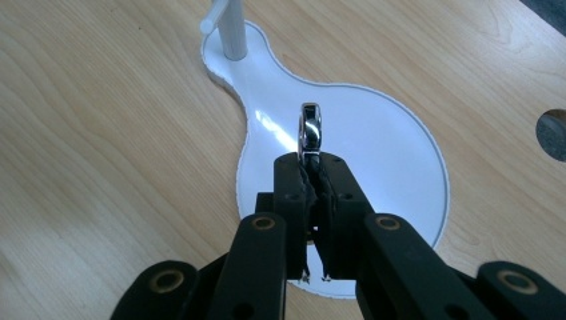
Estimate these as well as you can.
1. Of the two, the spot at pixel 78,108 and the post located at 231,31, which one is farther back?
a) the spot at pixel 78,108 b) the post located at 231,31
a
2. I want to know how far the spot at pixel 447,188 is from the post located at 231,31.
a) 0.43 m b) 0.21 m
b
3. How much distance separates the camera from the spot at pixel 84,132?
a) 0.80 m b) 0.13 m c) 0.24 m d) 0.44 m
c
